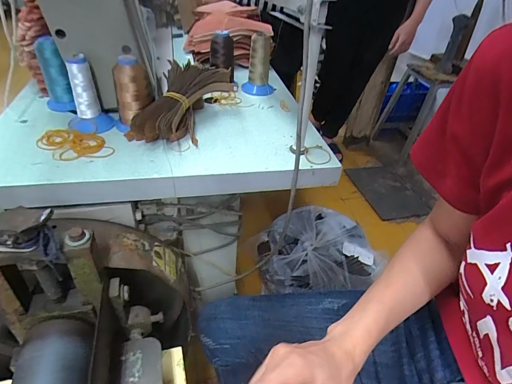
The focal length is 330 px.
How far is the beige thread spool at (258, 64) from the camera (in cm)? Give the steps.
Edges: (266, 33), (253, 96)
True size ≈ 13.7 cm
Size in pixels = √((266 − 253)² + (96 − 33)²) = 64 px
Distance = focal length × true size ÷ size in pixels = 330 × 13.7 ÷ 64 = 70.6 cm
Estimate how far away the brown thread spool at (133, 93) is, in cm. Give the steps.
Edges: (120, 55), (126, 132)
True size ≈ 12.7 cm
Size in pixels = √((126 − 120)² + (132 − 55)²) = 77 px
Distance = focal length × true size ÷ size in pixels = 330 × 12.7 ÷ 77 = 54.4 cm
